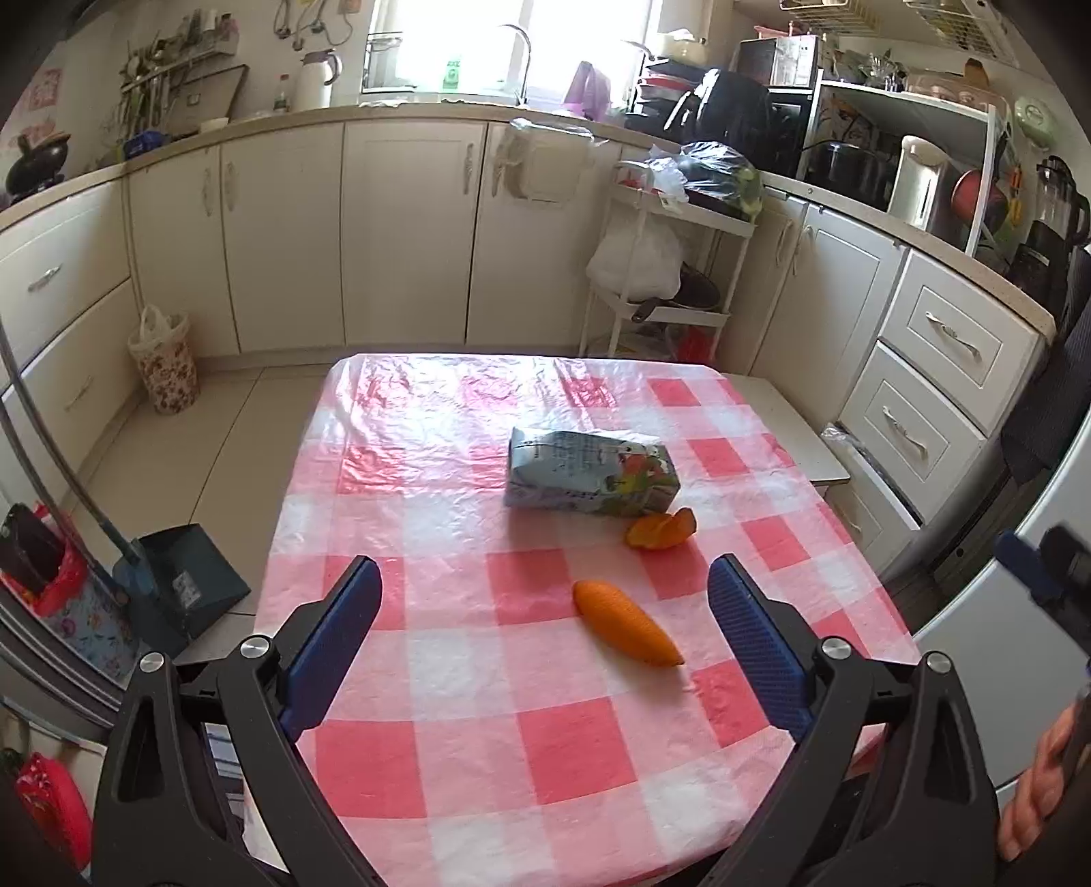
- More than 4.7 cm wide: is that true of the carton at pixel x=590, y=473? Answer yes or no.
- Yes
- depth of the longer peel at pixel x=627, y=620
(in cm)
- 22.9 cm
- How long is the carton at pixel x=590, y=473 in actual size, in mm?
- 124 mm
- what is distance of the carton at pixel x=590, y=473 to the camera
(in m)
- 0.295 m
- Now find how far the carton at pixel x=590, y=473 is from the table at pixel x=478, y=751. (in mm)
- 196 mm
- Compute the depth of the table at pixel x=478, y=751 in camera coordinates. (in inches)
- 6.8 in
